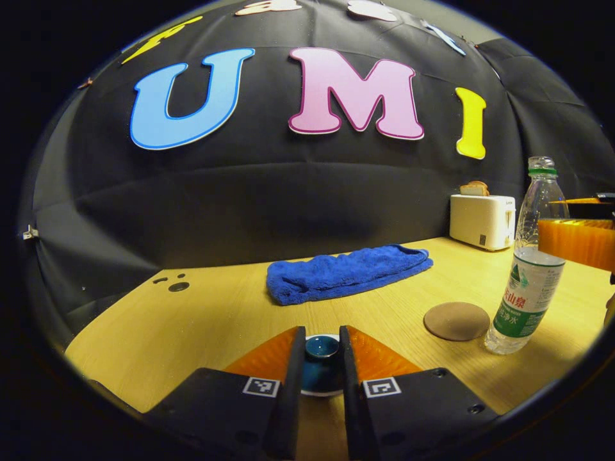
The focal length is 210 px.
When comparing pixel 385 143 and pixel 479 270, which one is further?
pixel 385 143

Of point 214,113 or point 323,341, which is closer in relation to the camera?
point 323,341

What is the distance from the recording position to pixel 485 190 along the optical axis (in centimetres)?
41.3

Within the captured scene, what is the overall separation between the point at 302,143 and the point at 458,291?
0.457 m

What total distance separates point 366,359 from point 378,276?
0.302 meters

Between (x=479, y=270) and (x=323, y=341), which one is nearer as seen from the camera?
(x=323, y=341)

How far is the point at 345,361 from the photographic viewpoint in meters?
0.088

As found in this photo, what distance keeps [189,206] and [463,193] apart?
0.771 metres

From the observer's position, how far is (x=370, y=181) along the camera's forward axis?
1.580 feet

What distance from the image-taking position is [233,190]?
44.1 centimetres

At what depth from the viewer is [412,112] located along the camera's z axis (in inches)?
16.14

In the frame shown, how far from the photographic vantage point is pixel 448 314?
0.214 metres

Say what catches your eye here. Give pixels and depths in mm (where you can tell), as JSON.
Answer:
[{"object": "water bottle", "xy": [528, 282]}, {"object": "white toaster", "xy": [480, 220], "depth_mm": 421}, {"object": "wooden bench", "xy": [216, 319], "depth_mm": 281}, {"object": "folded blue towel", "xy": [346, 274], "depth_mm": 374}, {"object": "teacup lid", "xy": [321, 346], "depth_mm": 118}, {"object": "round brown coaster", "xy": [457, 321], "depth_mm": 192}]

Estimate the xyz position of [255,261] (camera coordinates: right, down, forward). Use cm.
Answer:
(-14.3, 9.5, 54.7)

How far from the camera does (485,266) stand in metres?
0.331

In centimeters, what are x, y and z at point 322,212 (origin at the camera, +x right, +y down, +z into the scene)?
(3.6, -5.0, 49.9)

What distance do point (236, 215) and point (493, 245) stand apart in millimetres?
680

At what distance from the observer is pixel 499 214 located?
361 mm
